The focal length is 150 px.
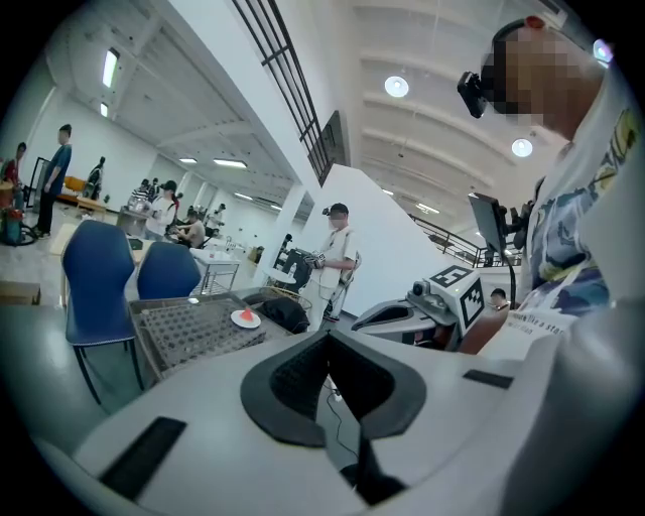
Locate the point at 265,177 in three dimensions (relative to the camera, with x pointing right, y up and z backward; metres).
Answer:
(-1.637, 2.213, -3.876)

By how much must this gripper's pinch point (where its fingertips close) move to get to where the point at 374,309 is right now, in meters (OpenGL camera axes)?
(0.069, -0.029, -0.108)

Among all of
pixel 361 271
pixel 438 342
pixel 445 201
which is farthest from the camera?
pixel 445 201

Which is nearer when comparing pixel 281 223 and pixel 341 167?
pixel 281 223

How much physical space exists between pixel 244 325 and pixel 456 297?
2.642ft

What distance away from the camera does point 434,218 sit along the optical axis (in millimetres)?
6673

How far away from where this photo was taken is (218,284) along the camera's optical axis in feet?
8.164

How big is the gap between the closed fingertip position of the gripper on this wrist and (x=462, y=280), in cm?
18.4

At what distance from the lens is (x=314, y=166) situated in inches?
136.33

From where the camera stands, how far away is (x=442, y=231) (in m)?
4.646

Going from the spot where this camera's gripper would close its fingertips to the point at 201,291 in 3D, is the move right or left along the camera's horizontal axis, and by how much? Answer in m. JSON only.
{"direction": "left", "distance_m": 1.737}

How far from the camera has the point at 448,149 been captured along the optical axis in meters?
3.633

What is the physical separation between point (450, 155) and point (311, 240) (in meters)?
5.671

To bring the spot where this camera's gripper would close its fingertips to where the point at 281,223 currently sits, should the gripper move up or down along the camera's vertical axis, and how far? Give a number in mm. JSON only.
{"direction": "up", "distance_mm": 732}

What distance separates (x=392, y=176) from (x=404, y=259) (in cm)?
518.5

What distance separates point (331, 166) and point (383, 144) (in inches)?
110.32

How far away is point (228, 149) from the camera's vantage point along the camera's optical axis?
276.7 centimetres

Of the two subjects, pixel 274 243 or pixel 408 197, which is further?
pixel 408 197

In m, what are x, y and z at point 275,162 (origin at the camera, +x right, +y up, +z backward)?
(-1.036, 2.024, -2.917)

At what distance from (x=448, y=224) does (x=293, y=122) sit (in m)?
8.301

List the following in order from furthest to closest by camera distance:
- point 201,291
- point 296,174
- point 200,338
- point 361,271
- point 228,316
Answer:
point 361,271 > point 296,174 > point 201,291 > point 228,316 > point 200,338

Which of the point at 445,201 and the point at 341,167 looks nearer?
the point at 341,167

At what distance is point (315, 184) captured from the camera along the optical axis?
11.359 feet

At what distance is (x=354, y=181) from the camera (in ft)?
12.086

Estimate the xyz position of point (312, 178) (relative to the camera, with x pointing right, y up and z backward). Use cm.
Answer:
(-23.9, 174.0, -320.6)

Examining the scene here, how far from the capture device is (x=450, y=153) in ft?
12.234

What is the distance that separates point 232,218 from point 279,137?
5.270 meters
